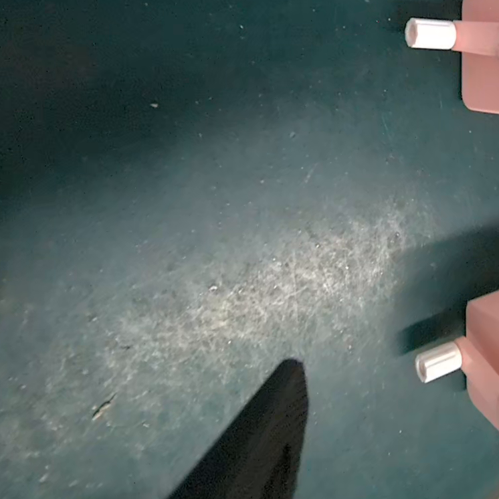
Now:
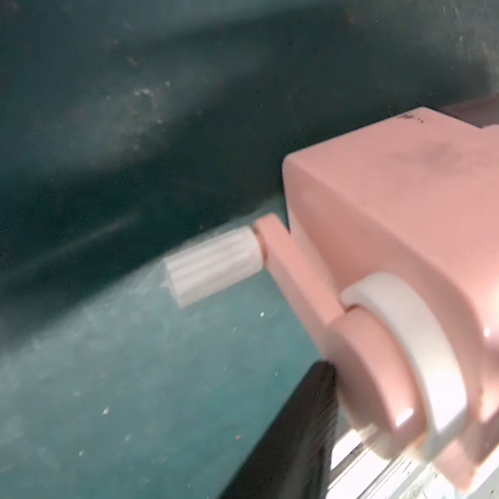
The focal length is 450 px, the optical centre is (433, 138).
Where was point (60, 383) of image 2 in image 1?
[387, 410]
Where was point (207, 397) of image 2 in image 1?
[439, 436]
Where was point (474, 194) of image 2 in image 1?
out of view
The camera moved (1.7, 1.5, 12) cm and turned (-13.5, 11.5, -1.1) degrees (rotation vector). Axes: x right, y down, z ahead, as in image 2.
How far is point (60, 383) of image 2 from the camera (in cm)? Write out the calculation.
Same point in image 1: (387, 410)
Lens distortion: small, but non-square pixels can throw off triangulation
Estimated depth: about 10.1 cm
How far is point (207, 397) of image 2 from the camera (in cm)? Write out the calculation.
Same point in image 1: (439, 436)
Lens distortion: small, but non-square pixels can throw off triangulation
Estimated depth: about 12.9 cm
